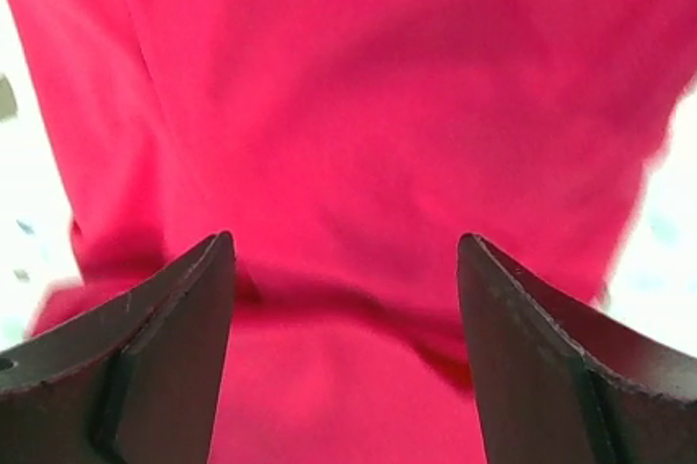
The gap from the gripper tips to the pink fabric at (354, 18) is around 3 in.
